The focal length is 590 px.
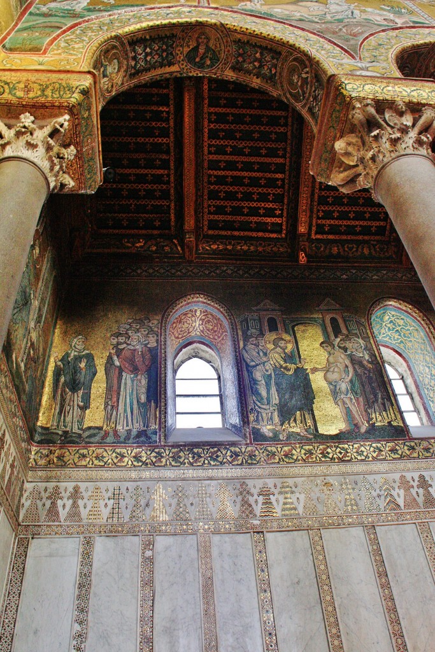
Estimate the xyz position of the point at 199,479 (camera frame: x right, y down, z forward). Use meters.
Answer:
(-0.22, 1.86, 7.09)

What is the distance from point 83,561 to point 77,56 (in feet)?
17.9

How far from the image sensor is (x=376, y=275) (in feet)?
32.8

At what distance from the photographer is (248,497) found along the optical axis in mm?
6961

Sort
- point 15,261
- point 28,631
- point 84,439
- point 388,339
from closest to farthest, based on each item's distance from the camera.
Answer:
1. point 15,261
2. point 28,631
3. point 84,439
4. point 388,339

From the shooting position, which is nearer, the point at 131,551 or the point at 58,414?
the point at 131,551

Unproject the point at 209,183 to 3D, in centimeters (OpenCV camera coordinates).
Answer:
(-14, -244, 1000)

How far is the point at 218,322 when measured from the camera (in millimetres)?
9289

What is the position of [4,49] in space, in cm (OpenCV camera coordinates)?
(-234, -304, 643)

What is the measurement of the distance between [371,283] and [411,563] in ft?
15.7

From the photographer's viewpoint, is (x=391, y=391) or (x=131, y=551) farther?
(x=391, y=391)

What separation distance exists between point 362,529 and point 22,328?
468 cm

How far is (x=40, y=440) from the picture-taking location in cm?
739

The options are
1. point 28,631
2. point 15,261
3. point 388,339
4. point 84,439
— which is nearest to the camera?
point 15,261

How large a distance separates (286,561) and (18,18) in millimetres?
7162

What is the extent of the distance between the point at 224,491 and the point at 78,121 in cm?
445

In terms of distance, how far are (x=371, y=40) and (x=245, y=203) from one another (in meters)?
3.57

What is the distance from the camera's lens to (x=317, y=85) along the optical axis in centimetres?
683

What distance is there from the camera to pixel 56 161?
5.55 m

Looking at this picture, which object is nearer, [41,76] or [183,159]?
[41,76]

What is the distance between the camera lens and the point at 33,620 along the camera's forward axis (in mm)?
5832

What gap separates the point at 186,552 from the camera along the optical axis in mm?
6430

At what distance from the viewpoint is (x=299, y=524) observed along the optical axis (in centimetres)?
672
